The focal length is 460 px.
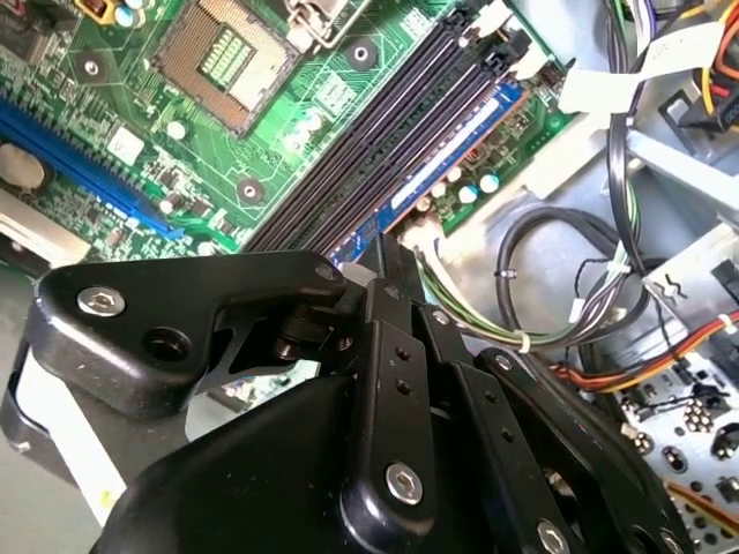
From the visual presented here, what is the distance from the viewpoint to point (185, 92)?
0.183m

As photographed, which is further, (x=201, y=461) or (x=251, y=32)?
(x=251, y=32)

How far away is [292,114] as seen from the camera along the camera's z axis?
189mm

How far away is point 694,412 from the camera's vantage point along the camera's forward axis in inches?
9.05

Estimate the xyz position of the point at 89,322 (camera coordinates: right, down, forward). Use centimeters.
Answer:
(-4.0, 0.7, 6.5)

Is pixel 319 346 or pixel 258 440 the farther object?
pixel 319 346

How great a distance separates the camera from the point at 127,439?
0.209ft

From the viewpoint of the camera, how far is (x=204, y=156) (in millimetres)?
198

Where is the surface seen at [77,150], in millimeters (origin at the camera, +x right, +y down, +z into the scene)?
(-126, -55, 196)

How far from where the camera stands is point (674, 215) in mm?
214

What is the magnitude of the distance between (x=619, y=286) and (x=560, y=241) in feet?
0.165

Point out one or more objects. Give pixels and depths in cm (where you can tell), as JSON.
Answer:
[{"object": "ram", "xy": [439, 161], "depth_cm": 17.1}, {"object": "loose cables", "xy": [506, 275]}]

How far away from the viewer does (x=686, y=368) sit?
24.5cm

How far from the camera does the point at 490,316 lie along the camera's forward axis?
251 millimetres

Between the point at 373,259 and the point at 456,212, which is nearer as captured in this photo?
the point at 373,259

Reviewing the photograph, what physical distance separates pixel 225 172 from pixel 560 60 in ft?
0.478

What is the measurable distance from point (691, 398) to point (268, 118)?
25.1 centimetres

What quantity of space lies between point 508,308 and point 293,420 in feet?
0.545
